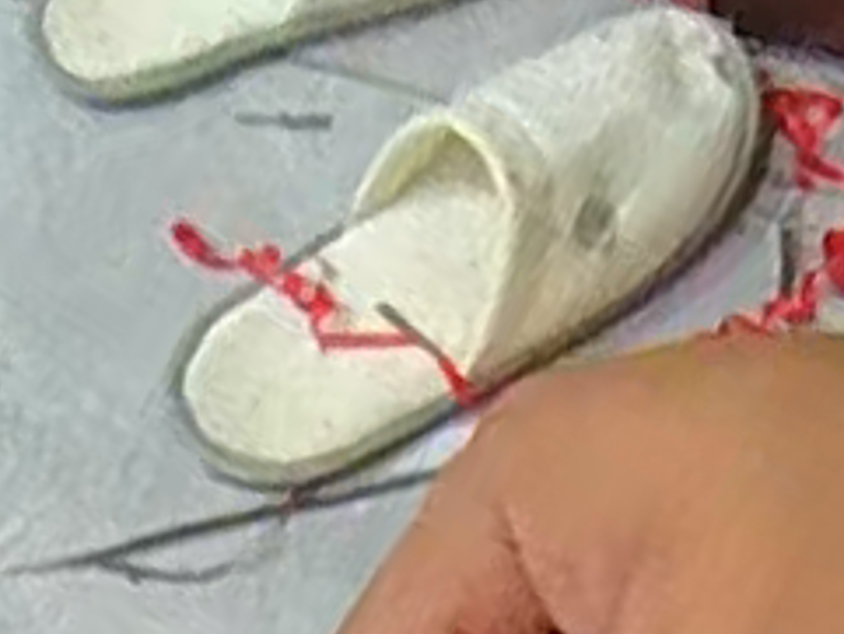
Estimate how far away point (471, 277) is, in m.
0.746
